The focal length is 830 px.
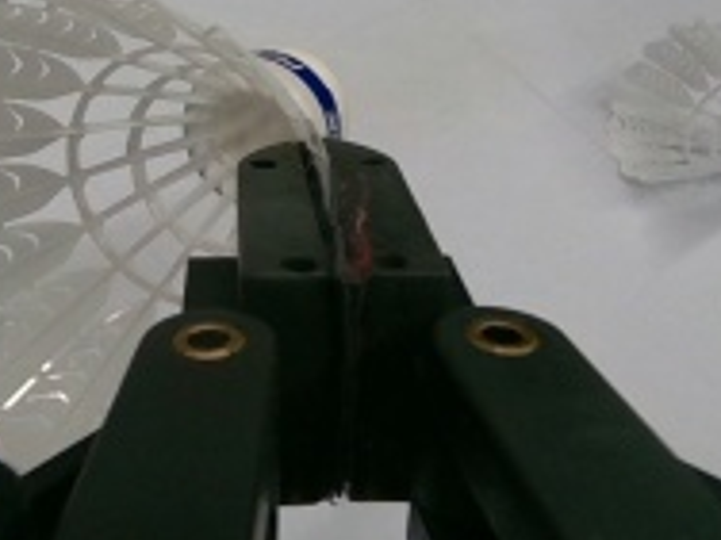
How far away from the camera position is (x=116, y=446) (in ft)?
0.208

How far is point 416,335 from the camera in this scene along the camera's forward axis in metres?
0.091

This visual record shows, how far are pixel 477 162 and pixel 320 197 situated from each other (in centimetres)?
22.2

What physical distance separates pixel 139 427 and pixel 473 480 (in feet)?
0.095

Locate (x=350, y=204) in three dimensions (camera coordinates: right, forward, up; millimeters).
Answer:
(-2, 107, 8)

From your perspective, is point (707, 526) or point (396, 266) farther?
point (396, 266)

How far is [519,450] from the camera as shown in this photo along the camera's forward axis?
0.066 metres

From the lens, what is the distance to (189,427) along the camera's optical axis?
0.066 m

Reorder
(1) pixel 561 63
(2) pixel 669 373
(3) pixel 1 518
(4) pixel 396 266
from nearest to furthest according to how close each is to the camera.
(3) pixel 1 518, (4) pixel 396 266, (2) pixel 669 373, (1) pixel 561 63

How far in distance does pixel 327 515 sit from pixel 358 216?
0.147m

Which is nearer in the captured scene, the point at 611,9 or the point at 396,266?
the point at 396,266

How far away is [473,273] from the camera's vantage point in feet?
0.965

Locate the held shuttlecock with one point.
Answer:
[63, 132]

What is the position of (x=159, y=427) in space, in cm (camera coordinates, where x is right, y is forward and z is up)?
(-1.6, 6.6, -1.3)

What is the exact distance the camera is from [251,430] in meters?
0.066

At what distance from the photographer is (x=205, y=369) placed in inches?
2.91

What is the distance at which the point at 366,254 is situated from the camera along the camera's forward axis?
0.094 metres

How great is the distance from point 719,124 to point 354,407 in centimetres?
28.2
